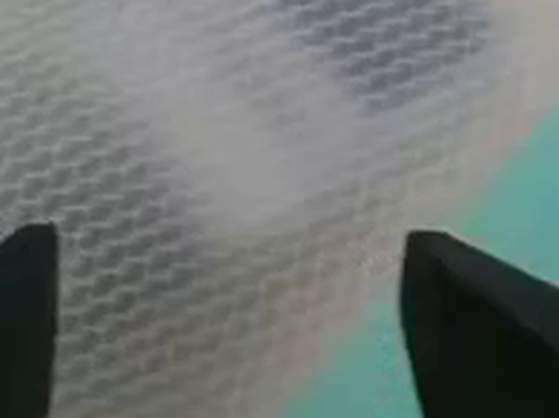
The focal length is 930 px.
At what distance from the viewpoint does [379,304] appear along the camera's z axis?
166mm

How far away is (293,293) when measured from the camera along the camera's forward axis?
0.165 m

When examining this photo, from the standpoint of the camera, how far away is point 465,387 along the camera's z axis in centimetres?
9.3

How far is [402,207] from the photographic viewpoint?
0.569 feet
